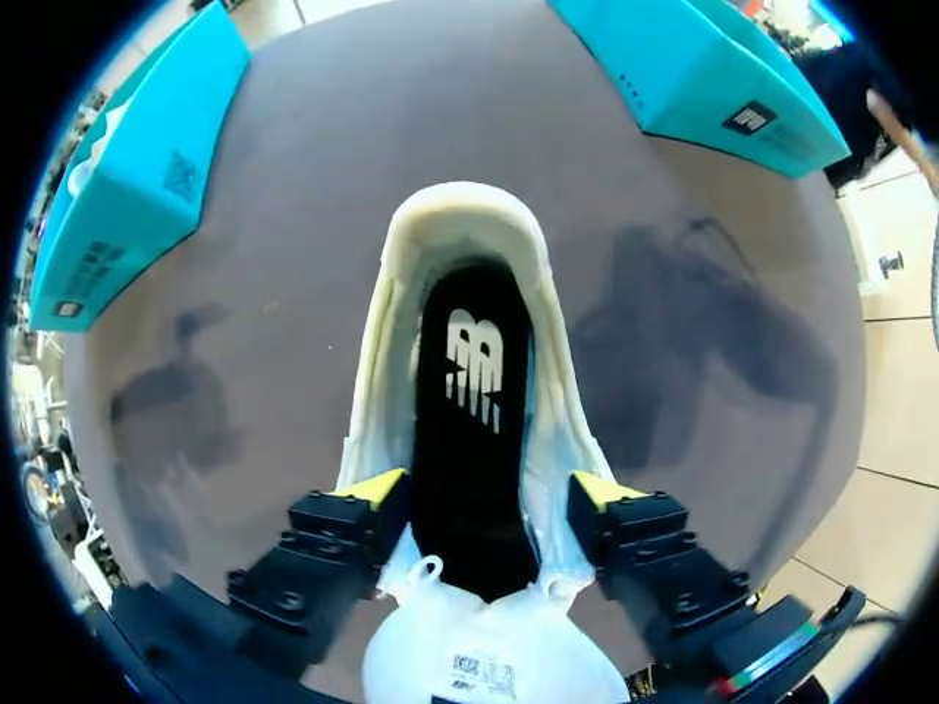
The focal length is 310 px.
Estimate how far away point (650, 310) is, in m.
0.202
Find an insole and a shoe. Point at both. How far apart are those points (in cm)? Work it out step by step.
Insole: at (474, 321), depth ≈ 14.4 cm
Shoe: at (467, 399), depth ≈ 14.6 cm
Difference in the image plane ≈ 3.7 cm
Depth difference = 14.6 − 14.4 = 0.2 cm
Straight-line distance = √(difference in the image plane² + depth difference²) = √(3.7² + 0.2²) = 3.7 cm
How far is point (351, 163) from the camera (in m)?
0.177
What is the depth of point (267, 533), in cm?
17.3
